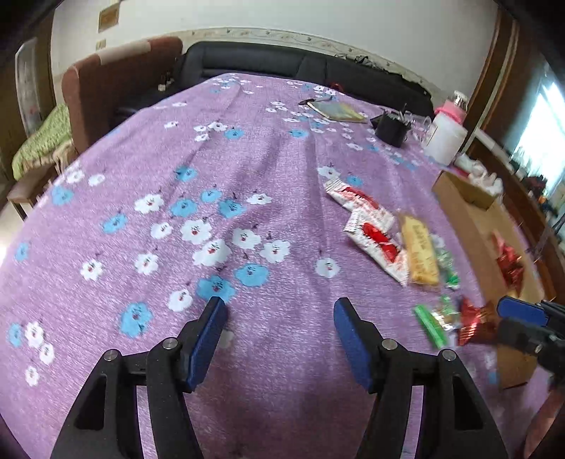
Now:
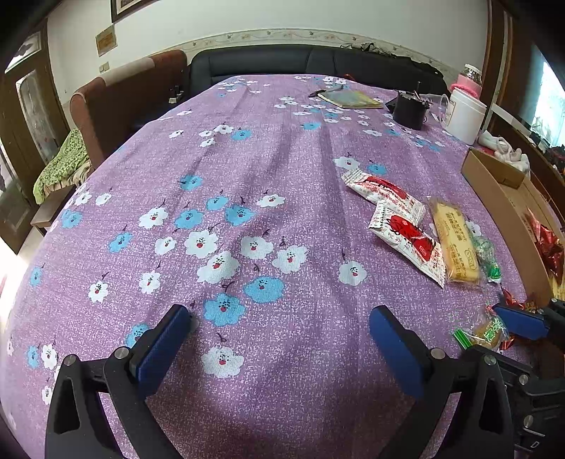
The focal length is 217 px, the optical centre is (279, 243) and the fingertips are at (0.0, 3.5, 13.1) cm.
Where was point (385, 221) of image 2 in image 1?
[359, 227]
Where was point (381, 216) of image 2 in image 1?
[355, 222]
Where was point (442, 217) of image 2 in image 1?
[409, 228]
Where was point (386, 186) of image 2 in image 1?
[361, 197]
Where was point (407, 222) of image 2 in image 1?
[377, 229]
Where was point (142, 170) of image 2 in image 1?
[137, 156]
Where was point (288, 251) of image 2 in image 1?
[273, 244]
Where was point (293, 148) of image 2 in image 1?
[282, 153]
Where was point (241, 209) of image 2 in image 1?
[232, 204]
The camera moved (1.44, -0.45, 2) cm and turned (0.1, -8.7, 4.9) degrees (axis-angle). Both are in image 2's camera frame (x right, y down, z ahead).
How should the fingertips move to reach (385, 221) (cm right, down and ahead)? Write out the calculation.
Same point in image 1: (359, 227)
Lens distortion: too large to triangulate
Depth ~ 13.3 cm
Right of the camera ~ 7.2 cm
Down from the camera ~ -1.5 cm
From the fingertips = (right, down, depth) - fingertips = (7.2, -1.5, 13.3) - (0.0, 3.5, 13.1) = (7.2, -5.0, 0.2) cm
Between the fingers? no
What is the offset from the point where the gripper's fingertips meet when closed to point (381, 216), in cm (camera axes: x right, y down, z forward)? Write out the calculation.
Same point in image 1: (355, 222)
Lens distortion: too large to triangulate
Depth ~ 13.6 cm
Right of the camera ~ 7.0 cm
Down from the camera ~ -1.8 cm
From the fingertips = (right, down, depth) - fingertips = (7.0, -1.8, 13.6) - (0.0, 3.5, 13.1) = (7.0, -5.3, 0.5) cm
Between the fingers? no
